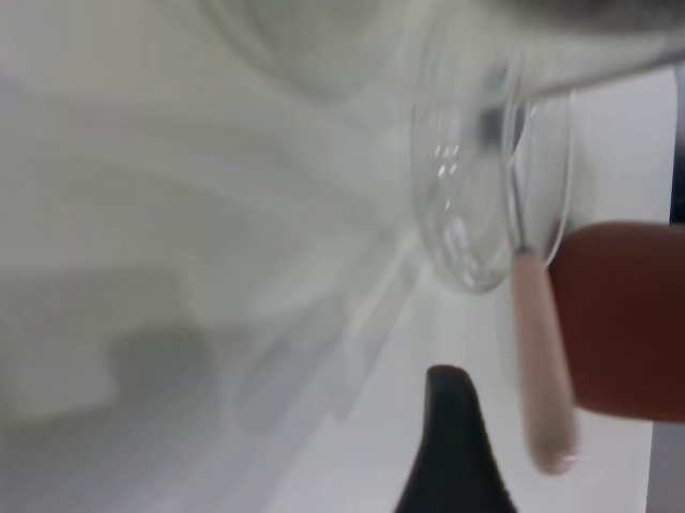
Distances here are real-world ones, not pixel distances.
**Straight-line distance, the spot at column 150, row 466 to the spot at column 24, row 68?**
6.8 centimetres

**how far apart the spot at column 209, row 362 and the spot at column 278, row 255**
2.8 centimetres

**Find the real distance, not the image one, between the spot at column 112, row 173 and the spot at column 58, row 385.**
3.3 centimetres

